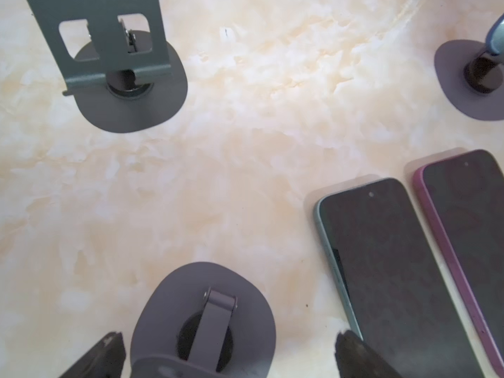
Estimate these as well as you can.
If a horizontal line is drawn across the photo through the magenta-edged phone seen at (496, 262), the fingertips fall below it.
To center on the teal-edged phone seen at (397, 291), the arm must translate right.
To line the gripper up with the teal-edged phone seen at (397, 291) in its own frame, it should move 112 mm right and 26 mm down.
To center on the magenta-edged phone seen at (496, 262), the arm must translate right.
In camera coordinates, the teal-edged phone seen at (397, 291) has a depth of 154 mm.
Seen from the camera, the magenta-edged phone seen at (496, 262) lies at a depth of 167 mm.
